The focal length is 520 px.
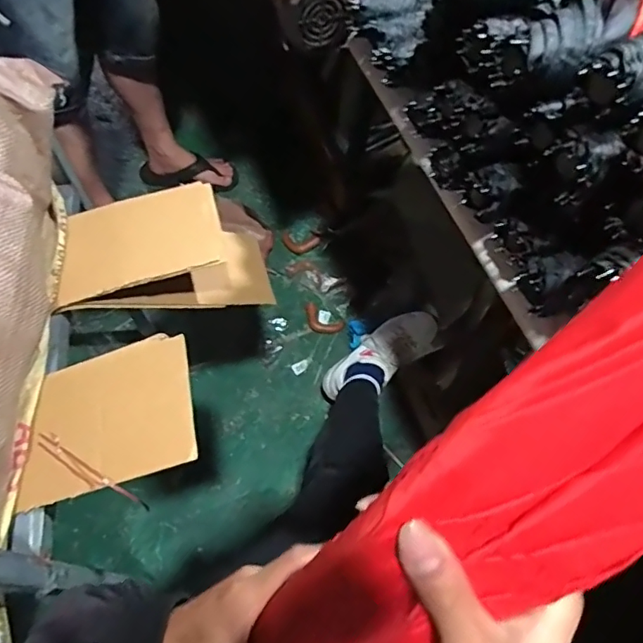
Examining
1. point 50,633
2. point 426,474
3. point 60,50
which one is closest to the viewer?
point 426,474

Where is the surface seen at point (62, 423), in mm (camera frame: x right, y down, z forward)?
(-301, 118, 604)

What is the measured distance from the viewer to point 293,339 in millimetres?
1251

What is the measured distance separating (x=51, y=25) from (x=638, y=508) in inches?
40.96

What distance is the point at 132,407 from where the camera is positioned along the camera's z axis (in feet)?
1.933

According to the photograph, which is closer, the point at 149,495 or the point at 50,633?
the point at 50,633

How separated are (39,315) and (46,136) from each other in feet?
0.762

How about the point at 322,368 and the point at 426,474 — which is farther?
the point at 322,368

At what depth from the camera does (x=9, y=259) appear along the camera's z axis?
582 mm

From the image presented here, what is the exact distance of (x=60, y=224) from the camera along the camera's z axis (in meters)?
0.711

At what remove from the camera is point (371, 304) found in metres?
1.273

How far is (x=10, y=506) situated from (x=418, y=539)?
1.652 ft

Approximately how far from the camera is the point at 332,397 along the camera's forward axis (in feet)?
3.416

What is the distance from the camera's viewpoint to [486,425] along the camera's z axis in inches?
8.31

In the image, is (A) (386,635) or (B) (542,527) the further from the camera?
(A) (386,635)

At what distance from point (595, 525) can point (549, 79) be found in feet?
1.137

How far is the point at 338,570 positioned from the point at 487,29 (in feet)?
1.446

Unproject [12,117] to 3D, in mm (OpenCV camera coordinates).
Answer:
(-368, -242, 618)

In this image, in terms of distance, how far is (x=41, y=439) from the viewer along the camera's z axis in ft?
1.948

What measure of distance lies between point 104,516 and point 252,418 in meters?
0.350

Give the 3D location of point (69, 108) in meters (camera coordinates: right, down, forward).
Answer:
(-0.490, -0.413, 1.009)

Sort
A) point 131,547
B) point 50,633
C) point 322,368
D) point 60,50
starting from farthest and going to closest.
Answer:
point 322,368 > point 131,547 > point 60,50 > point 50,633

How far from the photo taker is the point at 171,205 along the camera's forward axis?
748 mm
